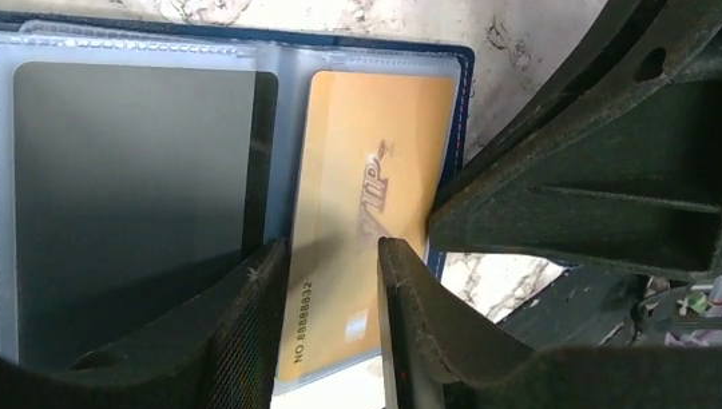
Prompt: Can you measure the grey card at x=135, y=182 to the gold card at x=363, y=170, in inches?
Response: About 2.4 inches.

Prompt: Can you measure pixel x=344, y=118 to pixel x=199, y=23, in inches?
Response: About 1.7 inches.

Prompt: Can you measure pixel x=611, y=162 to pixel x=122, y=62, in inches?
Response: About 4.9 inches.

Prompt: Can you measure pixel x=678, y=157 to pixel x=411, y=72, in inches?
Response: About 3.0 inches.

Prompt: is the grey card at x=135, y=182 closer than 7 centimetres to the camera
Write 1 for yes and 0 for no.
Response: 0

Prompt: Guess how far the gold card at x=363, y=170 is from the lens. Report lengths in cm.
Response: About 15.8 centimetres from the camera.

